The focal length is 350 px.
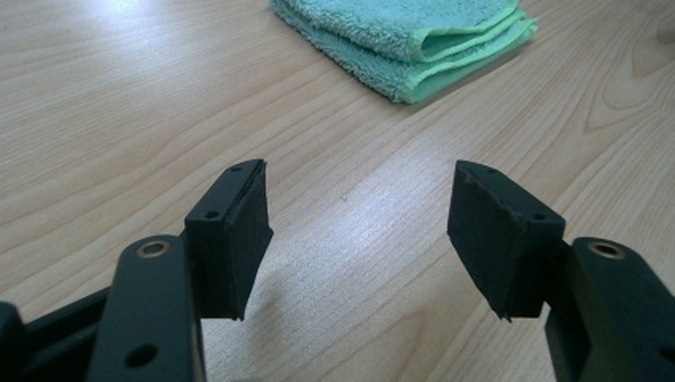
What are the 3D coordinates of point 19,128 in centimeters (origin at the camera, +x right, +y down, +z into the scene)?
(-14.5, -2.9, 15.7)

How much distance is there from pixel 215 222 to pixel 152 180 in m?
0.096

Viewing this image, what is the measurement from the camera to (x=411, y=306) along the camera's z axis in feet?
0.407

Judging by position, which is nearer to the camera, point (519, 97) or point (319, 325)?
point (319, 325)

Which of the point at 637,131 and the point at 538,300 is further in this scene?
the point at 637,131

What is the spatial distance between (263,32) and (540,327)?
20.7cm

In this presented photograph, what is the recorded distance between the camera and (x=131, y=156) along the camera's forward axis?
0.499 feet

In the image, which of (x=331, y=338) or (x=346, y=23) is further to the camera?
(x=346, y=23)

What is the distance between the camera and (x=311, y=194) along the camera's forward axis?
0.147 meters

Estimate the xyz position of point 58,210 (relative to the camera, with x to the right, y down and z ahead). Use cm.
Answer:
(-11.1, 0.8, 13.5)

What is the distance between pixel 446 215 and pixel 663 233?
0.096 meters

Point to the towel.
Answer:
[406, 37]

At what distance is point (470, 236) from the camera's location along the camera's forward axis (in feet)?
0.283

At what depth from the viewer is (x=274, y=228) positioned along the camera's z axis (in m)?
0.138

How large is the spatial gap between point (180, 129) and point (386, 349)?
0.131 metres

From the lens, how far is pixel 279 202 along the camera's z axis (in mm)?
144

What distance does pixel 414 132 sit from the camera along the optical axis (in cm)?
17.2

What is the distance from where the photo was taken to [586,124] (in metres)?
0.184
